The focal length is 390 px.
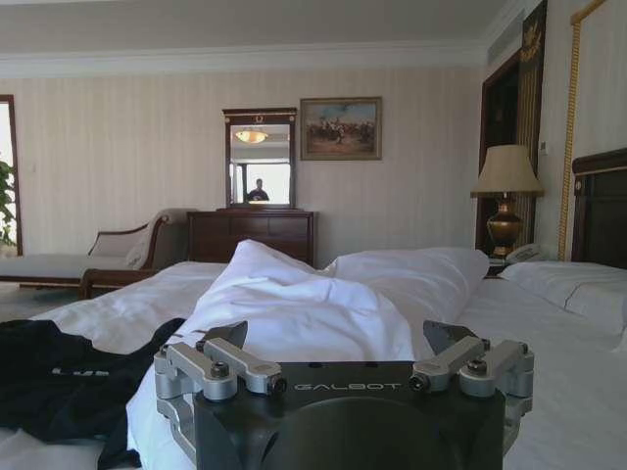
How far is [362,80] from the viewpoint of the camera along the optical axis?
3.685m

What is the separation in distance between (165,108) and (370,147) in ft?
6.919

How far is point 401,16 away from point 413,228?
1852mm

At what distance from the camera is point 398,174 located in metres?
3.736

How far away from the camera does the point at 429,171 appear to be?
3705 millimetres

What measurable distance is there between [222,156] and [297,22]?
1.418 meters

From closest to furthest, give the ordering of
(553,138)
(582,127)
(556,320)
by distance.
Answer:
(556,320)
(582,127)
(553,138)

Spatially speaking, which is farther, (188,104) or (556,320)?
(188,104)

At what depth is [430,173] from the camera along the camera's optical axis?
3706mm

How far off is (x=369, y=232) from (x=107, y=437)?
3.400m

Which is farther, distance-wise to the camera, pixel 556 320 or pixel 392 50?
pixel 392 50

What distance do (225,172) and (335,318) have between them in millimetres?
3489

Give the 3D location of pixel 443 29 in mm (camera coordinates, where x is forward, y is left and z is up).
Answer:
(3339, -1125, 1836)

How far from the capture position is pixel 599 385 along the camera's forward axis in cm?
79.0

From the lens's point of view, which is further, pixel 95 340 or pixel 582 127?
pixel 582 127

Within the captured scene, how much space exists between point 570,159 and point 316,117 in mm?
2274

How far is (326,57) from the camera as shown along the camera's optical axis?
369.5 cm

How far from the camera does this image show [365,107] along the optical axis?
369.9cm

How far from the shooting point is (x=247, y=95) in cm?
379.9

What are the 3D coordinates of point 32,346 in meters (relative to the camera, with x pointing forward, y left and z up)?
(0.674, 0.496, -0.187)

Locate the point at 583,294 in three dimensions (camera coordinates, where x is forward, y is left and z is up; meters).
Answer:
(1.306, -0.919, -0.186)

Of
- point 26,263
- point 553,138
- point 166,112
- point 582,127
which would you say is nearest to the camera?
point 582,127

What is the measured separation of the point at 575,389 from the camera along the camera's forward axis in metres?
0.771
